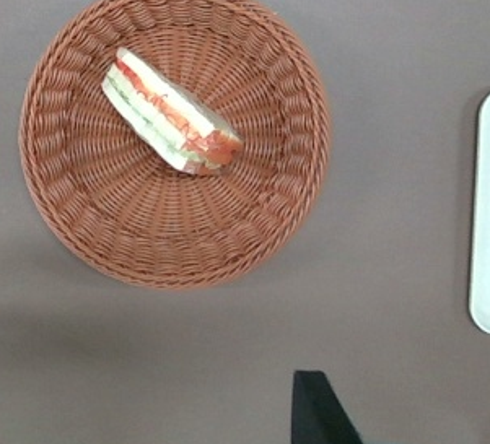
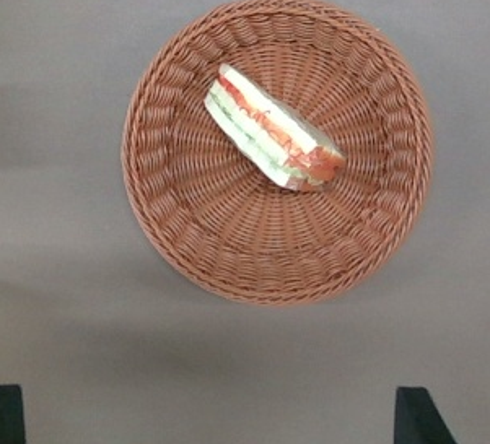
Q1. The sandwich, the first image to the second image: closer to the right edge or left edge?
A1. right edge

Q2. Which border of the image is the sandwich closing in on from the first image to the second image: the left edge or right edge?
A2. right edge

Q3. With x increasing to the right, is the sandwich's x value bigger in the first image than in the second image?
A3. no

